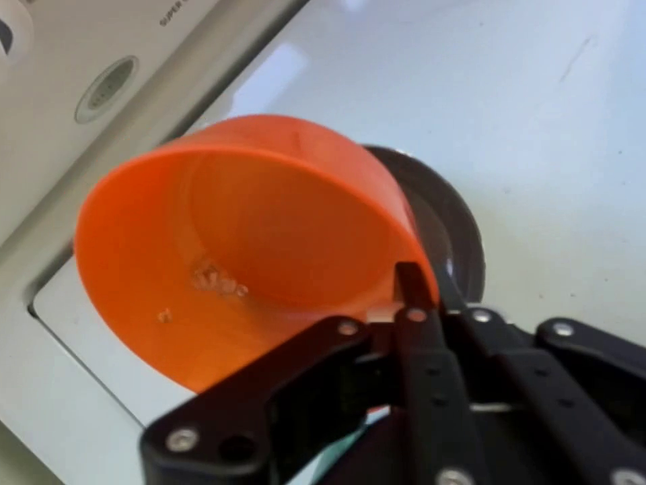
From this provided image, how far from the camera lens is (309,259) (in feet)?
0.641

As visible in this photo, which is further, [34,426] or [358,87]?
[34,426]

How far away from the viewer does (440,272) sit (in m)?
0.161

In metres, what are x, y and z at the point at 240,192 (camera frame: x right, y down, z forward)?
(-0.030, -0.018, 0.182)

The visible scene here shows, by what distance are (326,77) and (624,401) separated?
0.744 ft

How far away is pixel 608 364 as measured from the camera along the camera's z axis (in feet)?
0.352

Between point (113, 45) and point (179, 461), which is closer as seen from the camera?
point (179, 461)

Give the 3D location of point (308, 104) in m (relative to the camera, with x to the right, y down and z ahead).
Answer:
(-0.008, -0.080, 0.287)

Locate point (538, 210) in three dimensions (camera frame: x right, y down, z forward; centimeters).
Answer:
(12.1, -1.8, 27.6)

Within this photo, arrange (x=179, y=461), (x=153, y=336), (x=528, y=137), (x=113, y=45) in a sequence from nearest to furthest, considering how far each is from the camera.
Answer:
(x=179, y=461), (x=153, y=336), (x=113, y=45), (x=528, y=137)

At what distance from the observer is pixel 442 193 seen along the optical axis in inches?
8.86

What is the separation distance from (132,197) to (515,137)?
20.6 cm

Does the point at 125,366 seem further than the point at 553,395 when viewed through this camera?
Yes

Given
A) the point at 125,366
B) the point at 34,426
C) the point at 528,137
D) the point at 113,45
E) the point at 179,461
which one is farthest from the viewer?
the point at 34,426

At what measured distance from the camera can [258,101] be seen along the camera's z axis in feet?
0.956

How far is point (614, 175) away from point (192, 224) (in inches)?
8.82

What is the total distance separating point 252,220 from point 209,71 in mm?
140

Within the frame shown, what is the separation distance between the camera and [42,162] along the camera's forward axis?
27.8cm

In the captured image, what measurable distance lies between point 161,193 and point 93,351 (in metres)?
0.223

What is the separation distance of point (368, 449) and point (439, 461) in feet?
0.057

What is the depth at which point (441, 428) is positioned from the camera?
3.15 inches

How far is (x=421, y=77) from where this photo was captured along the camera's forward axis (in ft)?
0.898

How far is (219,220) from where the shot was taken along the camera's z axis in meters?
0.191
